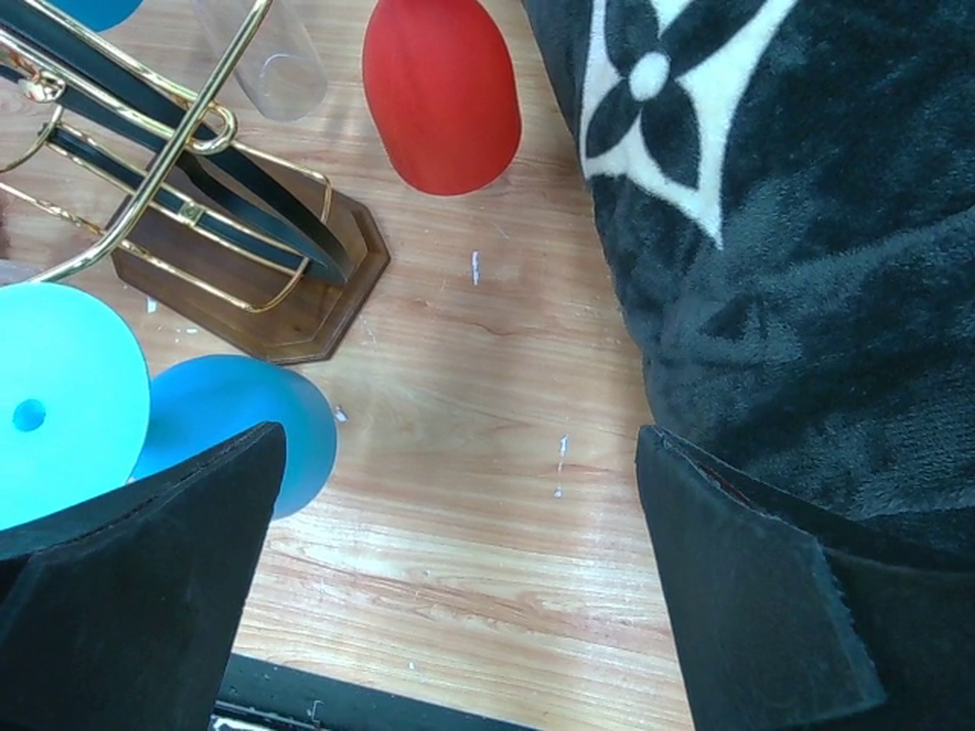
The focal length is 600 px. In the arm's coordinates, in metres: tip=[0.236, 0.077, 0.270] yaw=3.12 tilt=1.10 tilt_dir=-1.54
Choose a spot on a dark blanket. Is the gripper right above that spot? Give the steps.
Dark blanket: pixel (777, 148)
Spot straight below the gripper: (506, 477)
Gap right in the image ~ 0.104 m
Gap up in the image ~ 0.101 m
Image right, in the arm's axes = (cos(yaw), sin(yaw)) = (cos(3.12), sin(3.12)) = (-1.000, 0.022)
Image up, in the arm's axes = (-sin(yaw), cos(yaw)) = (-0.022, -1.000)
Move = gap right * image right + gap up * image up = 0.104 * (-1.000, 0.022) + 0.101 * (-0.022, -1.000) = (-0.106, -0.099) m
Goal = tip + move = (0.236, 0.077) + (-0.106, -0.099) = (0.130, -0.022) m
Length of the move = sqrt((-0.106)**2 + (-0.099)**2) = 0.145 m
Lined up (within 0.02 m)? 0.145 >= 0.02, so no
